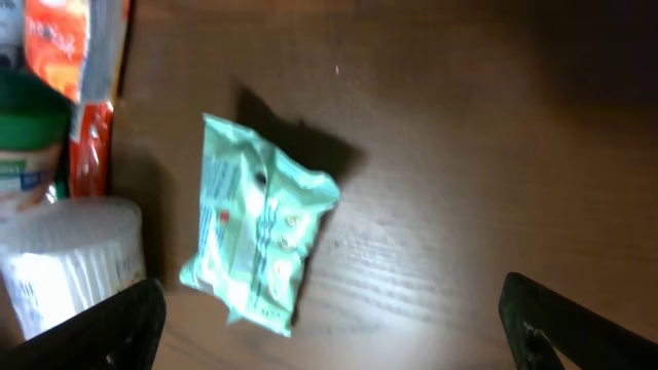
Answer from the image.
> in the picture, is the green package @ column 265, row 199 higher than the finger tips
Yes.
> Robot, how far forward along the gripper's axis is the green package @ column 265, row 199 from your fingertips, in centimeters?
8.5 centimeters forward.
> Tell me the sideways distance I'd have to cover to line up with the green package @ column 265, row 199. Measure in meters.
Approximately 0.032 meters left.
